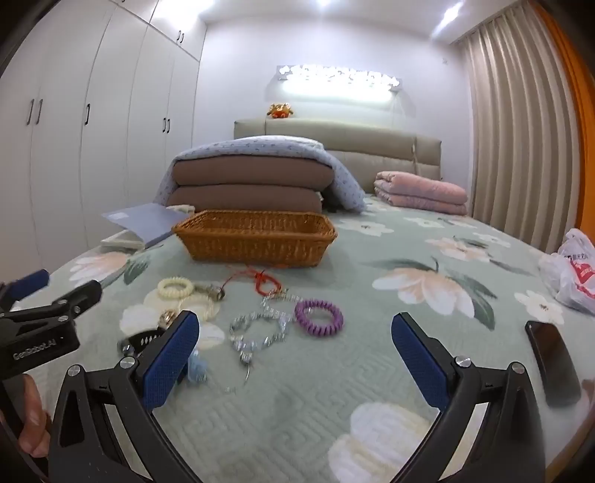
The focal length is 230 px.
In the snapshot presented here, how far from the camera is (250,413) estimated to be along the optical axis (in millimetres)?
134

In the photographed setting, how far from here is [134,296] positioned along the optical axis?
0.26m

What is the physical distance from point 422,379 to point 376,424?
95mm

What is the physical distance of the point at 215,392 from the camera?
0.484 feet

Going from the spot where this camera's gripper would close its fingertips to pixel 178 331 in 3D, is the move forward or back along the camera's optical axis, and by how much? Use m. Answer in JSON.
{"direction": "back", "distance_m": 0.044}

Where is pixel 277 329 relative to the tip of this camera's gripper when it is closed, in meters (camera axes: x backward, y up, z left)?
(-0.103, -0.051, 0.021)

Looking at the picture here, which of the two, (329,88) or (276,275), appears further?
(329,88)

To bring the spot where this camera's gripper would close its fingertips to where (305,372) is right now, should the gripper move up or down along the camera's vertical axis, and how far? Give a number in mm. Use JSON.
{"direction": "down", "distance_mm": 72}

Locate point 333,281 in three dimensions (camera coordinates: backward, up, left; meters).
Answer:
(-0.344, -0.052, -0.056)

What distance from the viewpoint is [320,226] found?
47.5 cm

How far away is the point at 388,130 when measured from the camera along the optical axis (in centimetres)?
168.6

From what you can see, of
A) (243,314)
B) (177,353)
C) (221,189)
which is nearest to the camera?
(177,353)

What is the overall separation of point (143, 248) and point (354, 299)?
43.9cm

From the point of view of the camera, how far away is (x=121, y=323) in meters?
0.20

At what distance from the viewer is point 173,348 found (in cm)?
7.8

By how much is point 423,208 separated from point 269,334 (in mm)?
1373

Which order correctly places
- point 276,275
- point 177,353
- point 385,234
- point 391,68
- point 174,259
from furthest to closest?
point 391,68
point 385,234
point 174,259
point 276,275
point 177,353

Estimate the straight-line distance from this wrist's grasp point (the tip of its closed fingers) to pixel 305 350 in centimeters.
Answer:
9.8

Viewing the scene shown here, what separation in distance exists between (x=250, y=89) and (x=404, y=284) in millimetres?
2203

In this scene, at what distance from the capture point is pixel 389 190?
131.4 centimetres

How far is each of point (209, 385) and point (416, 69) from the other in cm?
266.3

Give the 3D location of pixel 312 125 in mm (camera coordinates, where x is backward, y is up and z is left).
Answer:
(-1699, 1006, -130)

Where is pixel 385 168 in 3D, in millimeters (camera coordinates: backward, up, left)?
(-1730, 663, -740)

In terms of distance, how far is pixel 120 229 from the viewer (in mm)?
1157

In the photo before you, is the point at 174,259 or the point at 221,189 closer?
the point at 174,259

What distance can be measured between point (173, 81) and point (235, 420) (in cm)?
221.5

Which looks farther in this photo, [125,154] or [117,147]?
[125,154]
